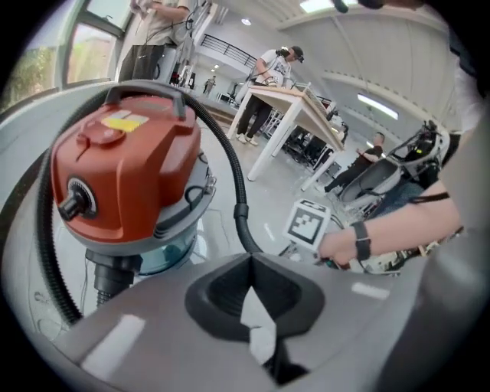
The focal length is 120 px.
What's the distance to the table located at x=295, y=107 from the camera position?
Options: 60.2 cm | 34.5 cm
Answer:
60.2 cm
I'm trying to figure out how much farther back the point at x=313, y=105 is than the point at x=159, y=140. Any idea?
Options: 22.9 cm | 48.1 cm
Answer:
48.1 cm
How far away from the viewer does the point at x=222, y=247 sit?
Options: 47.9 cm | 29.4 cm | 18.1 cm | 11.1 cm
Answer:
47.9 cm
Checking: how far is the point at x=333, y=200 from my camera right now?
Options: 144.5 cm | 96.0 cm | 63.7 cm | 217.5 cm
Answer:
217.5 cm
